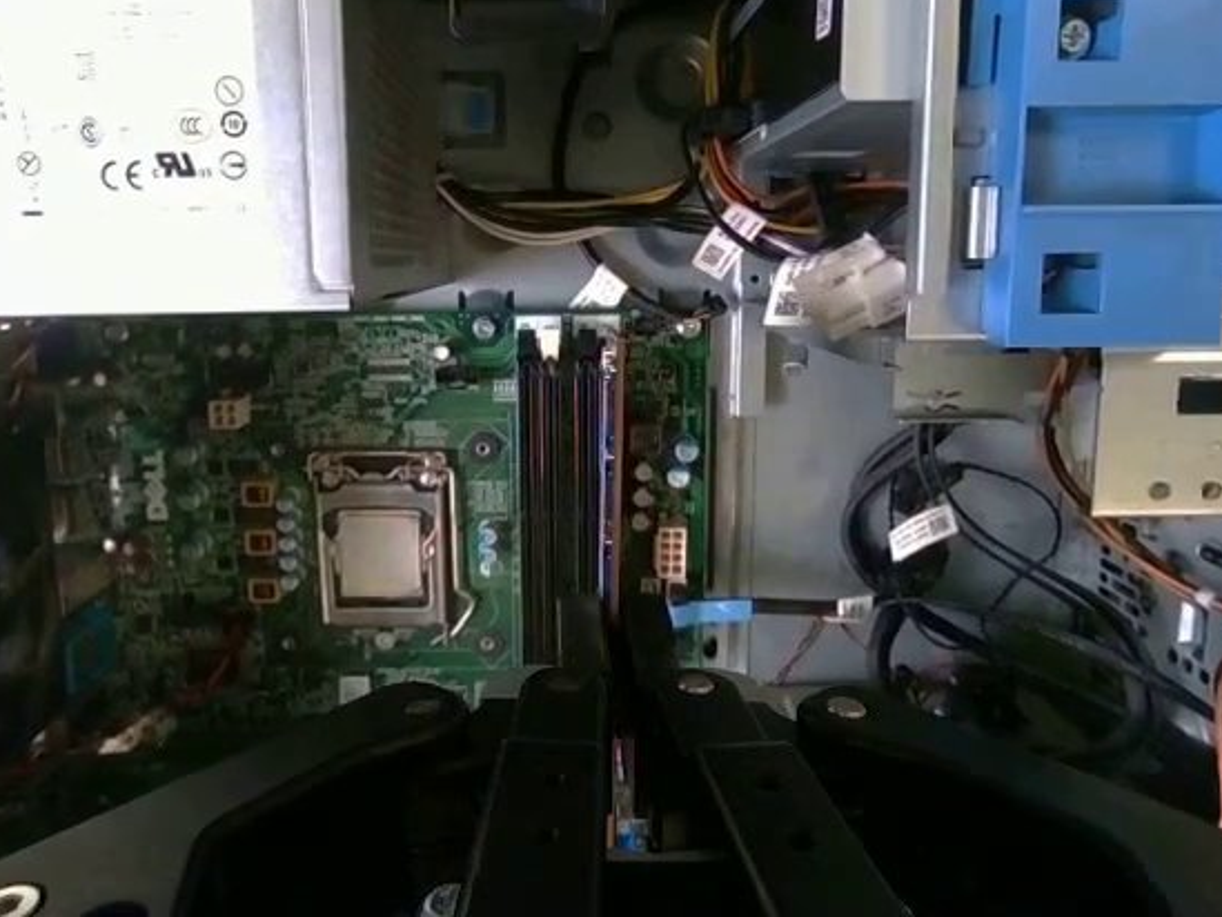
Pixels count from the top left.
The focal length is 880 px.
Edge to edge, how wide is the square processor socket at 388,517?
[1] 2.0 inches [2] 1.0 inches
1
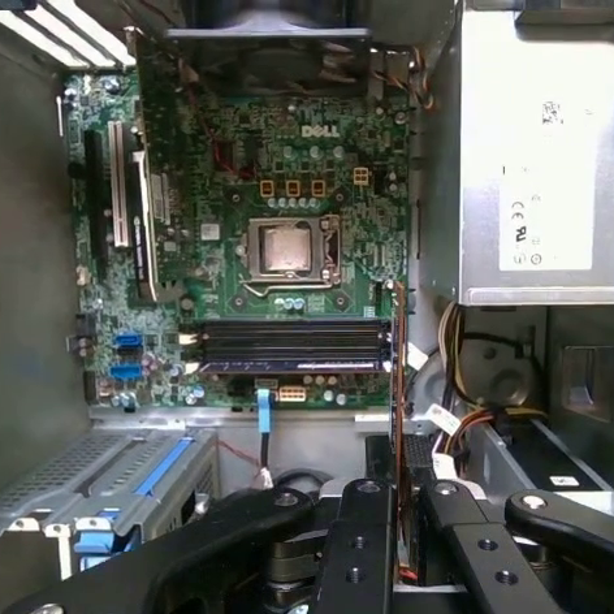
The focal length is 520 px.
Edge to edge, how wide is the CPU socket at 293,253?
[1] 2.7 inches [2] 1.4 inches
1
